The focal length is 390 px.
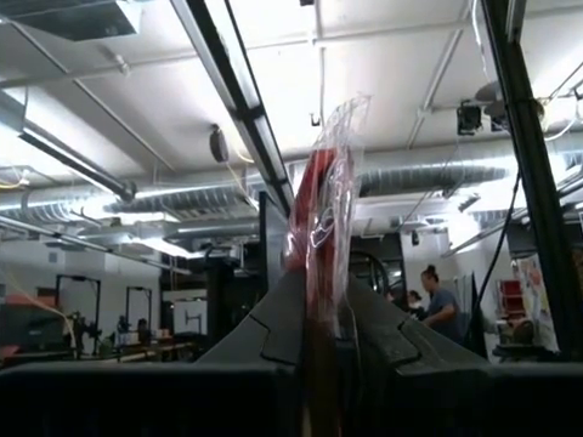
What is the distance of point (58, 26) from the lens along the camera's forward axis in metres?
2.083

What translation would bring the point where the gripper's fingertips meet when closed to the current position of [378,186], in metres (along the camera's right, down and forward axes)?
(1.003, -0.394, 4.521)

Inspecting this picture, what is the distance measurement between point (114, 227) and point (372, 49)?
4.036 meters

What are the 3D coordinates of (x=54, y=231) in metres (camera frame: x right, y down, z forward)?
(-3.078, 0.166, 4.988)

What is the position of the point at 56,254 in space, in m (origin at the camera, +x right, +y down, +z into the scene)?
(-3.140, 0.479, 5.140)

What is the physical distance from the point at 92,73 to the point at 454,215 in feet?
15.272

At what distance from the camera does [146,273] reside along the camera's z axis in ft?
18.184

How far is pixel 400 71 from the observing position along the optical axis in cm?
327.0

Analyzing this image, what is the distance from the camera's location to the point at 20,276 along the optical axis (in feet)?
16.188

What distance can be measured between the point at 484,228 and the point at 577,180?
4.405 ft

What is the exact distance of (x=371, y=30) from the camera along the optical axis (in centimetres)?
284.0

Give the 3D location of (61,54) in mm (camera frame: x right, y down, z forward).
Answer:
(-1692, -1209, 2835)

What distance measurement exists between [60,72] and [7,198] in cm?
242.2

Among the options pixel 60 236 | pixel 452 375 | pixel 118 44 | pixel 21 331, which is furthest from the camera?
pixel 60 236

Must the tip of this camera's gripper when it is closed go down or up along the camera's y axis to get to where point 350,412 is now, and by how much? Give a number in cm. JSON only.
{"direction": "down", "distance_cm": 1.9}

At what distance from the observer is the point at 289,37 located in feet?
9.334

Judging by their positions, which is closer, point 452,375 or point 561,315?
point 452,375

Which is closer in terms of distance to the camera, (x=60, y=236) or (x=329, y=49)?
(x=329, y=49)

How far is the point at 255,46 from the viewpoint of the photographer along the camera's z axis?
291.3 cm

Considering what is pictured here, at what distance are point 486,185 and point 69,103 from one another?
4548mm

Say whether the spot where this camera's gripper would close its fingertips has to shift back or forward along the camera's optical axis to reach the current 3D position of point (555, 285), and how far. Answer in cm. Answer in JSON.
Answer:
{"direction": "forward", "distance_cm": 47.2}

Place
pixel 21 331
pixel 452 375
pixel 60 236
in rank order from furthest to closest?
pixel 60 236, pixel 21 331, pixel 452 375

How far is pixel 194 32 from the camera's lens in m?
1.645

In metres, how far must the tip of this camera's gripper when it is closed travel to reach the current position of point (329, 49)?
3.161

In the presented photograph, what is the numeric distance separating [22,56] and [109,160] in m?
1.636

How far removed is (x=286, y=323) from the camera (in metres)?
0.072
